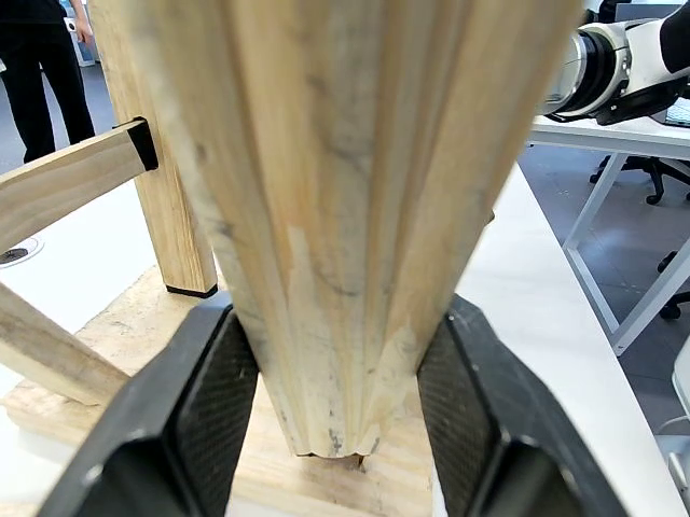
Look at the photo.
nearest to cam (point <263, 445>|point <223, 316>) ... point <223, 316>
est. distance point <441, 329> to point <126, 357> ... 0.21 m
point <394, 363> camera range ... 0.08 m
